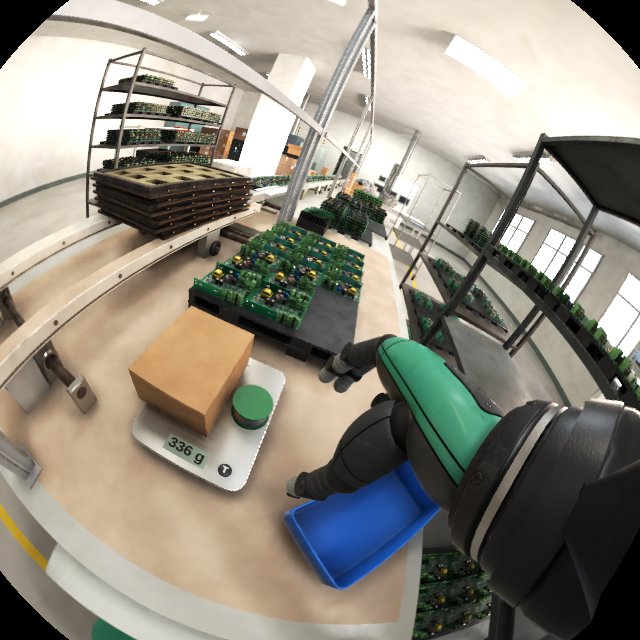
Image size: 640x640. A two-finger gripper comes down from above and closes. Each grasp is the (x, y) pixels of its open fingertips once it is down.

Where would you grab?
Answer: [[65, 414], [100, 378]]

